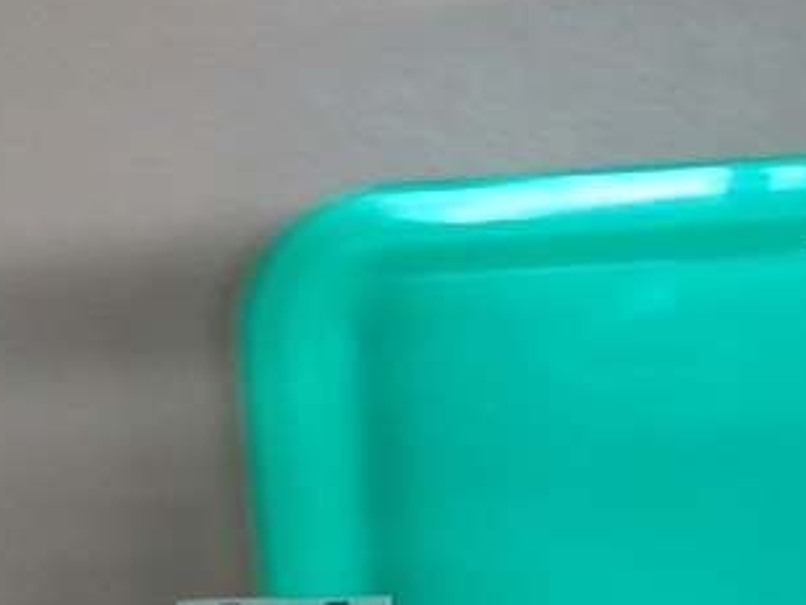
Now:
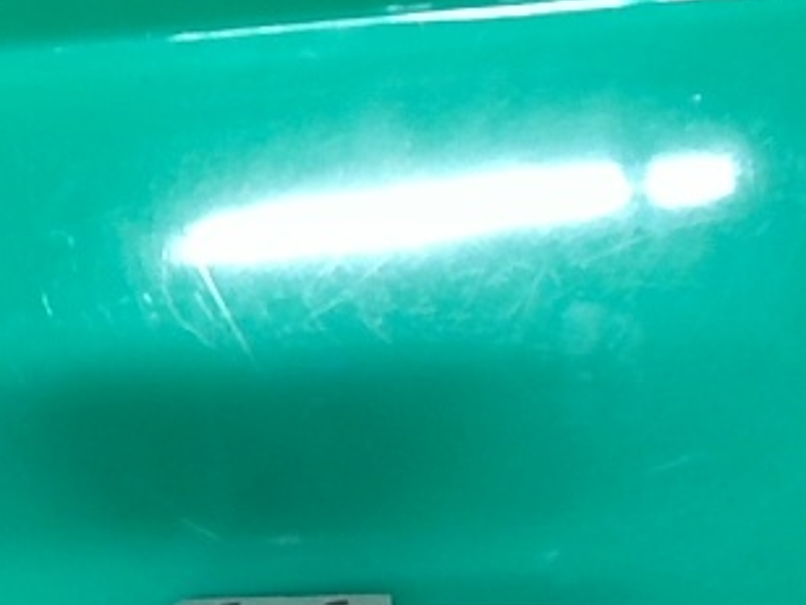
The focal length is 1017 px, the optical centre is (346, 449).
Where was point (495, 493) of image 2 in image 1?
out of view
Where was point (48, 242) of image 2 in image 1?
[709, 370]
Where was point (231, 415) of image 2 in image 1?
out of view
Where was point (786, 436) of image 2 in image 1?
out of view
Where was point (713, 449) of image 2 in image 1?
out of view
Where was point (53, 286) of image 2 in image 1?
[708, 397]
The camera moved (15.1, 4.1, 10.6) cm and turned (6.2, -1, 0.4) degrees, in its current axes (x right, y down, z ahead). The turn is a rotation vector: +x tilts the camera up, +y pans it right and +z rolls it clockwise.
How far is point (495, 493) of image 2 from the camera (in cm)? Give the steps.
Match in image 1: out of view, so can't triangulate
Depth by eye ≈ 16.9 cm
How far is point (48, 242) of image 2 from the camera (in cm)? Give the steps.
Match in image 1: (709, 370)
Lens distortion: small
Corrected for the turn = (709, 370) rotated by (-6.2, 1, -0.4) degrees = (728, 477)
Shift in x = 728 − 48 = 680 px
Pixels from centre = 728 − 346 = 382 px
Depth = (focal length × move right − pixels from centre × move ahead) / shift = (1017 × 15.1 − 382 × 10.6) / 680 = (15356.7 − 4049.2) / 680 = 11307.5 / 680 = 16.6 cm
